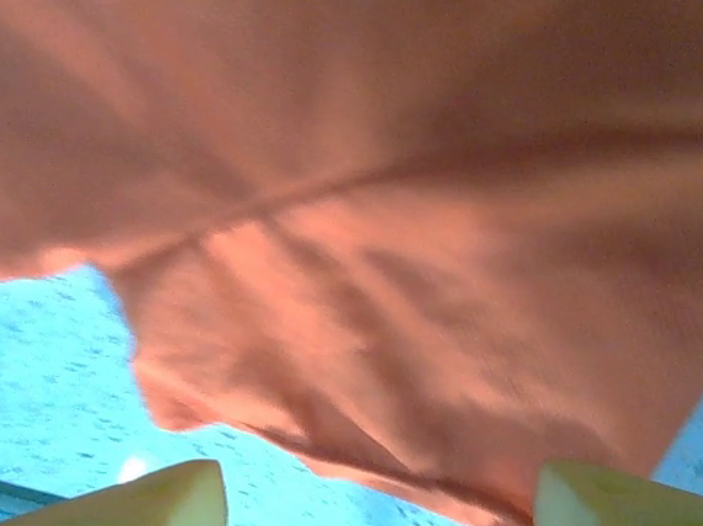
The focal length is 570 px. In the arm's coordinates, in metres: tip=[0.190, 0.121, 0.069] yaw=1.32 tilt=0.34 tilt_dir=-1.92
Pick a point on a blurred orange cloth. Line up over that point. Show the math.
Blurred orange cloth: at (384, 184)
Spot straight below the gripper: (460, 314)
Offset right in the image ≈ -0.020 m
Offset up in the image ≈ 0.033 m
Image right, in the arm's axes = (cos(yaw), sin(yaw)) = (cos(1.32), sin(1.32)) = (0.248, 0.969)
Image up, in the arm's axes = (-sin(yaw), cos(yaw)) = (-0.969, 0.248)
Move = offset right × image right + offset up × image up = -0.020 × (0.248, 0.969) + 0.033 × (-0.969, 0.248) = (-0.037, -0.011) m
New position = tip + move = (0.190, 0.121) + (-0.037, -0.011) = (0.153, 0.110) m
Length of the move = √((-0.037)² + (-0.011)²) = 0.039 m
Lined up already (within 0.02 m)? 0.039 ≥ 0.02, so no
